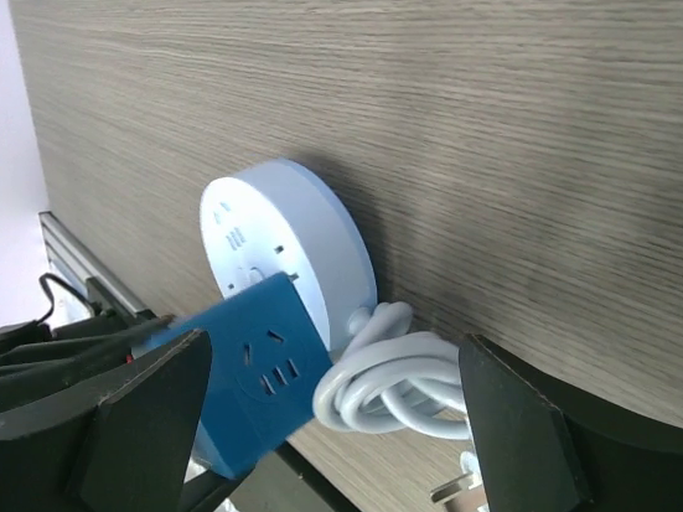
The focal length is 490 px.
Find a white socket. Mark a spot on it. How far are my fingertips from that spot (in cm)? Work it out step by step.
Where the fingertips would meet: at (332, 343), depth ≈ 14.9 cm
White socket: at (272, 220), depth ≈ 19.6 cm
Forward = object depth − fingertip depth = 19.6 − 14.9 = 4.7 cm
Right of the fingertips ≈ -2.5 cm
Down from the fingertips ≈ -4.4 cm
Straight-line distance = √(forward² + right² + down²) = √(4.7² + (-2.5)² + (-4.4)²) = 6.9 cm
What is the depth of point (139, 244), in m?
0.43
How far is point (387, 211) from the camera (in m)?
0.20
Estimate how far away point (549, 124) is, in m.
0.14
